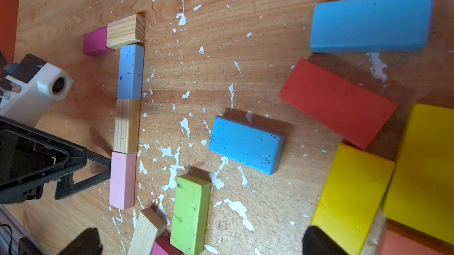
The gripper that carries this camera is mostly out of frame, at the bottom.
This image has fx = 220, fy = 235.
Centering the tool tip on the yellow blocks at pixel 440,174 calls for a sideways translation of twelve centimetres to the right.
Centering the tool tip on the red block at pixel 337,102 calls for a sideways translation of eight centimetres to the right.
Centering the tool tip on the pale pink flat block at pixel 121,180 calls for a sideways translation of ten centimetres to the left.
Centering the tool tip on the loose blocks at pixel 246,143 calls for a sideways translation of three centimetres to the right.
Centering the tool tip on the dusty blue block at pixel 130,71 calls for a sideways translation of nine centimetres to the left.
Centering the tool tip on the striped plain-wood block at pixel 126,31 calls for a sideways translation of ten centimetres to the left.
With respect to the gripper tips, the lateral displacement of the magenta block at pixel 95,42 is fifteen centimetres to the left.
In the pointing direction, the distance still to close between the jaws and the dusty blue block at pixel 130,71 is nineteen centimetres.
